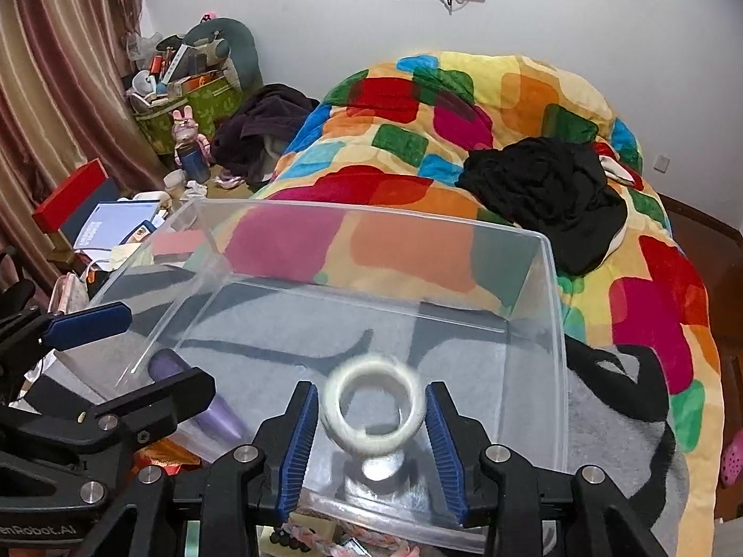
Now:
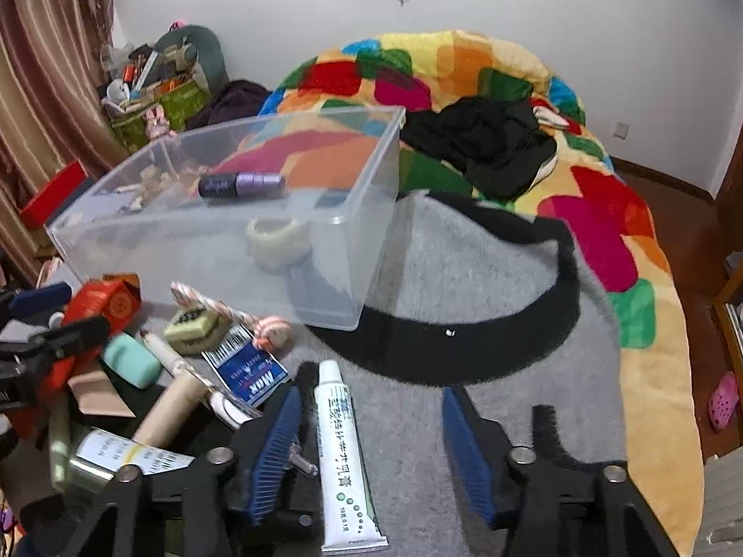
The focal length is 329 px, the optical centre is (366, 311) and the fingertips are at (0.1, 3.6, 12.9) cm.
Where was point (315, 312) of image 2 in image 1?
[443, 533]
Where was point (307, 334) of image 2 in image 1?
[430, 550]
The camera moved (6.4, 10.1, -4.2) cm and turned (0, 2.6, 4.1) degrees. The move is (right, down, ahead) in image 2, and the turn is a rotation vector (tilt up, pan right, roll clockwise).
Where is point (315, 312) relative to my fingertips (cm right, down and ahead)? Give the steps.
In image 1: (443, 533)
Lens distortion: too large to triangulate
Estimated depth: about 16.5 cm
Right of the camera = (x - centre x) * depth / focal length = (315 - 366) * 16.5 / 329 = -2.6 cm
Down from the camera = (y - centre y) * depth / focal length = (312 - 311) * 16.5 / 329 = 0.1 cm
Offset = (right, down, depth) - fingertips = (-2.6, 0.1, 16.5) - (0.1, 3.6, 12.9) = (-2.7, -3.5, 3.6) cm
Between the fingers? no
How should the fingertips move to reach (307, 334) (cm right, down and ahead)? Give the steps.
In image 1: (430, 550)
Lens distortion: too large to triangulate
Estimated depth: about 17.1 cm
Right of the camera = (x - centre x) * depth / focal length = (307 - 366) * 17.1 / 329 = -3.1 cm
Down from the camera = (y - centre y) * depth / focal length = (334 - 311) * 17.1 / 329 = 1.2 cm
Offset = (right, down, depth) - fingertips = (-3.1, 1.2, 17.1) - (0.1, 3.6, 12.9) = (-3.2, -2.4, 4.2) cm
Between the fingers? no
